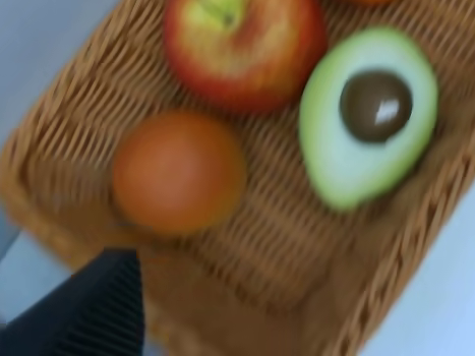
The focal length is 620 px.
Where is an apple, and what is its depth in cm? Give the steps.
Pixel: (245, 43)
Endpoints: (164, 33), (325, 33)
Size in the image = 325 − 164 = 161 px
Actual size ≈ 7.2 cm
Distance = focal length × actual size ÷ size in the image = 620 × 7.2 ÷ 161 = 27.7 cm
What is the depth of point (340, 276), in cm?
28.7
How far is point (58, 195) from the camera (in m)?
0.298
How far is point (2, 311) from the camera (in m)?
0.334
